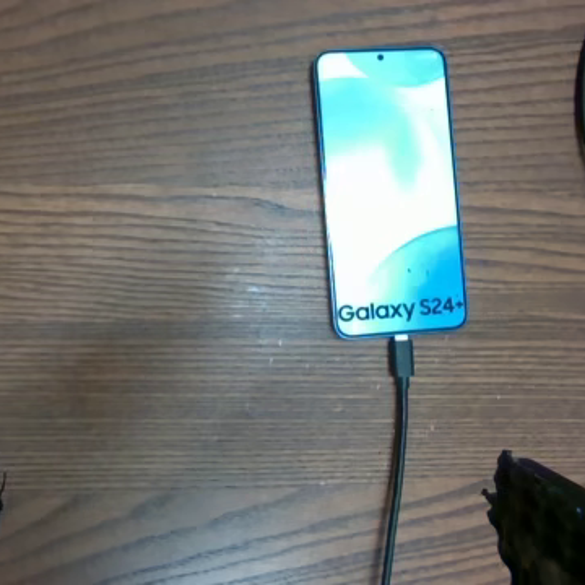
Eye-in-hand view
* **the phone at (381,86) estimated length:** 6 inches
